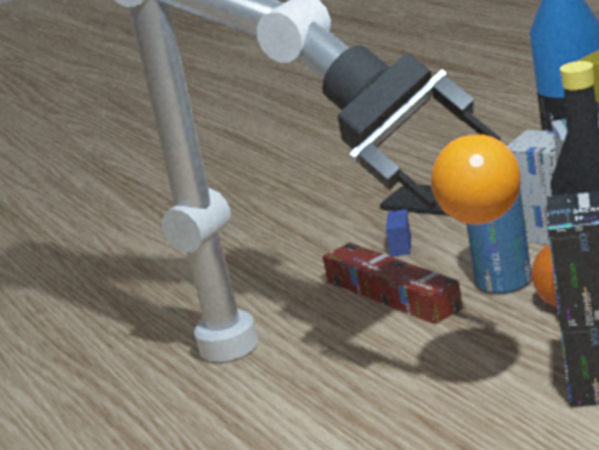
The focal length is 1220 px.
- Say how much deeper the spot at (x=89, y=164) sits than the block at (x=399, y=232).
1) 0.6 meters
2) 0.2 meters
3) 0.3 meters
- 1) 0.6 meters
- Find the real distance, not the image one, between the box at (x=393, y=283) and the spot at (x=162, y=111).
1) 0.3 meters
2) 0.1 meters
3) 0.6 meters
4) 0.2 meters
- 1) 0.3 meters
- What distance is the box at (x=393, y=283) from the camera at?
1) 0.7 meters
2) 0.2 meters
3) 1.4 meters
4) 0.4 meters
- 3) 1.4 meters
